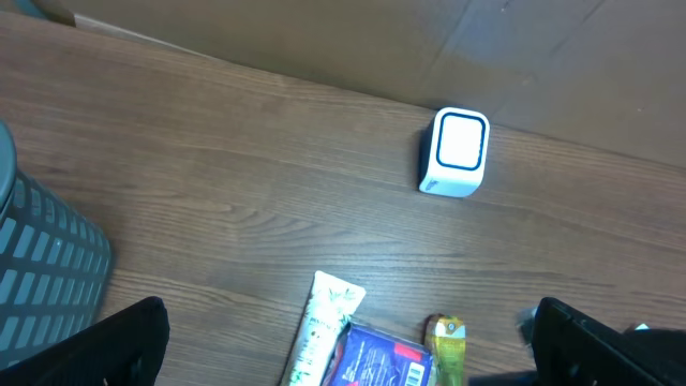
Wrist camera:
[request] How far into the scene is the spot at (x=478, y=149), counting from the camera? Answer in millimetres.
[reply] 540
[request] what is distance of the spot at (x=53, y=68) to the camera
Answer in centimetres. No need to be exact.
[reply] 57
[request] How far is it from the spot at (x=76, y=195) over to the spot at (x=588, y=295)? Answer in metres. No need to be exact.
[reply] 0.81
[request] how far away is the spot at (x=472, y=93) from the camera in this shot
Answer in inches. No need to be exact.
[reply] 23
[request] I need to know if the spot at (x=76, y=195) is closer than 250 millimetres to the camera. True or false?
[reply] false
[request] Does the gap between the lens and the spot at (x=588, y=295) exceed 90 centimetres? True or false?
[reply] false
